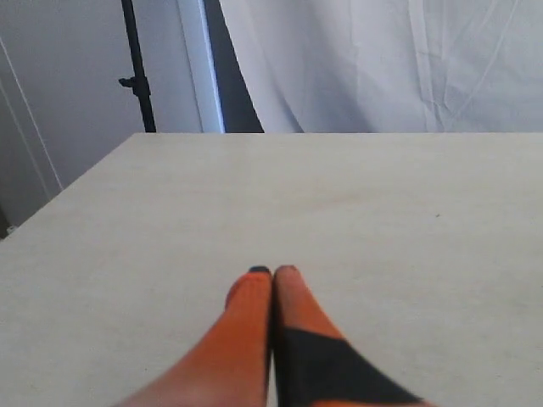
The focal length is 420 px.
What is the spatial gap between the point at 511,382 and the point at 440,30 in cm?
55.3

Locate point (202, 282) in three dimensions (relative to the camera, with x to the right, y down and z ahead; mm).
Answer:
(-61, 88, 373)

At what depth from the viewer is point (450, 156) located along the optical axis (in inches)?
21.62

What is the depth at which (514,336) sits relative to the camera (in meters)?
0.300

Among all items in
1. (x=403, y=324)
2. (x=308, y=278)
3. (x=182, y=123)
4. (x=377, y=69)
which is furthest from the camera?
(x=182, y=123)

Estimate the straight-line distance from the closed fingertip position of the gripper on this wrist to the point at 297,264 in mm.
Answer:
269

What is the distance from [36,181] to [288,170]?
3.333 feet

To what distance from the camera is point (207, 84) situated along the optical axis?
3.590 feet

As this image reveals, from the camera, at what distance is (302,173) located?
1.776 ft

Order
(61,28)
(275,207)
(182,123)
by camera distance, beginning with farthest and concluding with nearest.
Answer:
1. (182,123)
2. (61,28)
3. (275,207)

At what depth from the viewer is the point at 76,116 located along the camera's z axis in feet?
3.612

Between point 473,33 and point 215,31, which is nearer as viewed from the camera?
point 473,33

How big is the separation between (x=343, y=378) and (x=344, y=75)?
0.705 m

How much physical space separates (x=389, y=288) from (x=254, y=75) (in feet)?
1.744

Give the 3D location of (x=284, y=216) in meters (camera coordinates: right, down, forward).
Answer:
(0.015, 0.036, 0.456)

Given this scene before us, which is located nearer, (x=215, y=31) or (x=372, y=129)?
(x=372, y=129)

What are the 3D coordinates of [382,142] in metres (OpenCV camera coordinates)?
(0.161, -0.060, 0.603)

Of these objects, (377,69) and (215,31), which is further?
(215,31)

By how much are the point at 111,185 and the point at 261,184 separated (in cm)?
20.0

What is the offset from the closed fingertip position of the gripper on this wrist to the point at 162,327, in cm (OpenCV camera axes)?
(-8.7, 8.2, 21.2)

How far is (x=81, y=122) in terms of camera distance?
1.107 m

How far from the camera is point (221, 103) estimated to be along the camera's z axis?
1.124 meters

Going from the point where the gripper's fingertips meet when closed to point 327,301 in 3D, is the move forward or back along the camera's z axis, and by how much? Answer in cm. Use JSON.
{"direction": "forward", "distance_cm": 22.3}

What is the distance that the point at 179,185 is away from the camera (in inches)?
21.12

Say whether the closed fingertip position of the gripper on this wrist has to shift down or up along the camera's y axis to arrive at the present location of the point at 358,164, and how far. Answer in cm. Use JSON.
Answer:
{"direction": "up", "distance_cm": 5.8}

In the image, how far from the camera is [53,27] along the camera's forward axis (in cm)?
98.0

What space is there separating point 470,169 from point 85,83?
0.910m
